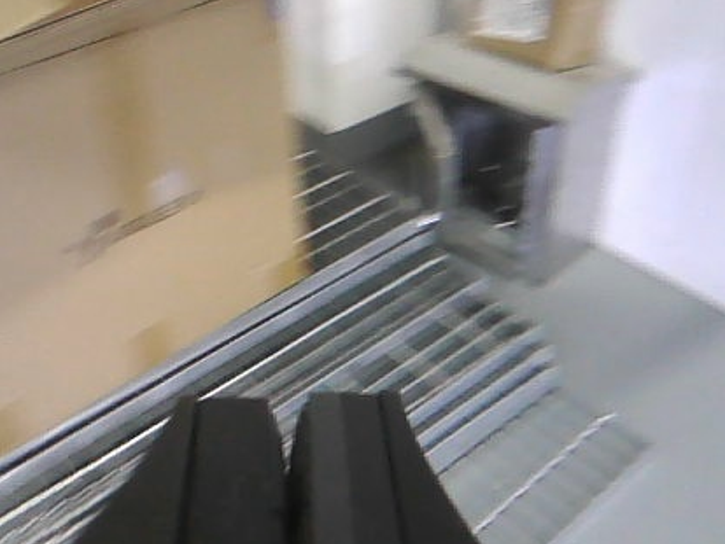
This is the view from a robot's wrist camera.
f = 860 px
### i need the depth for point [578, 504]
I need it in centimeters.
121.9 cm.

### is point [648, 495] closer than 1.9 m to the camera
Yes.

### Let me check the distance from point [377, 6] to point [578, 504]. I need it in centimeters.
103.4 cm.

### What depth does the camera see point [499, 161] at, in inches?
60.8 in.

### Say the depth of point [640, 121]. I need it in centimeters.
151.3 cm.

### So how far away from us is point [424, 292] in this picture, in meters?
1.331 m.

